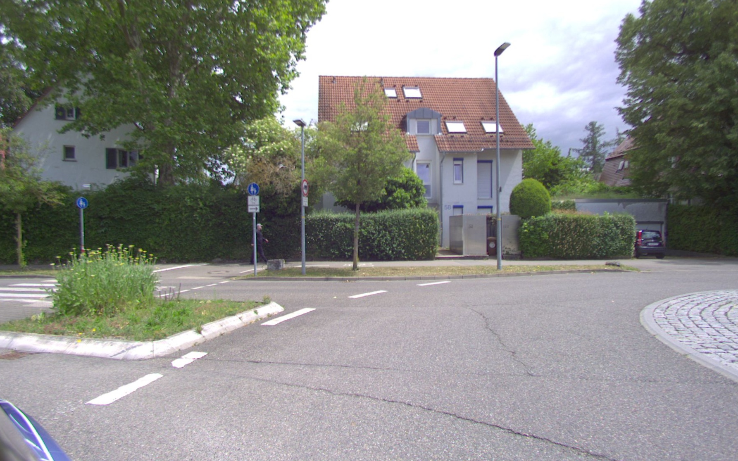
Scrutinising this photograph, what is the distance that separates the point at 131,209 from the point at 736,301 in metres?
20.1

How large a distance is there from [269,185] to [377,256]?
18.9ft

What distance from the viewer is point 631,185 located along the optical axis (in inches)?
1088

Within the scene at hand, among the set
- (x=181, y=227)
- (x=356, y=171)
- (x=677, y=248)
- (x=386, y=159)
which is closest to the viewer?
(x=386, y=159)

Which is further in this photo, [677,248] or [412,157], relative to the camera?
[677,248]

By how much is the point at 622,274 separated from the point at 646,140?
482 inches

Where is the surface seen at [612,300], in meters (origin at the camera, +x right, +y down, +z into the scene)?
(5.25, 1.47, 8.99)

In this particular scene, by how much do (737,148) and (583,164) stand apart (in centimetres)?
1828

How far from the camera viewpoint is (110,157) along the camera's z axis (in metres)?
26.3

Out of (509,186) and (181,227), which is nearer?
(181,227)

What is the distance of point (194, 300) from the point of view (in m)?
9.65

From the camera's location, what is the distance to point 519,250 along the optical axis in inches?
800

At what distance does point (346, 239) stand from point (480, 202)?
10.1 metres

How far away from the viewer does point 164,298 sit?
9967 mm

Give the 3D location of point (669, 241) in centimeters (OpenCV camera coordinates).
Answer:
(1863, 66, 2589)

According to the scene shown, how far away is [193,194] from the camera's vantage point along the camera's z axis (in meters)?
18.4

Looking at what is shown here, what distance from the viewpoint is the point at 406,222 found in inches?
756

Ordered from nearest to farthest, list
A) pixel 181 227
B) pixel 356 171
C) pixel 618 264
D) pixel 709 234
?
pixel 356 171 < pixel 618 264 < pixel 181 227 < pixel 709 234

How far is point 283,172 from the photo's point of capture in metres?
18.2

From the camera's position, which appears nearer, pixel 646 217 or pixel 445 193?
pixel 445 193

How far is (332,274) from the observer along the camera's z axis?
14.5m

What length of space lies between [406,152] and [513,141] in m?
13.3

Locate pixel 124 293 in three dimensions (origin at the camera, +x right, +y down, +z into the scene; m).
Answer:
(-4.38, 1.10, 7.32)
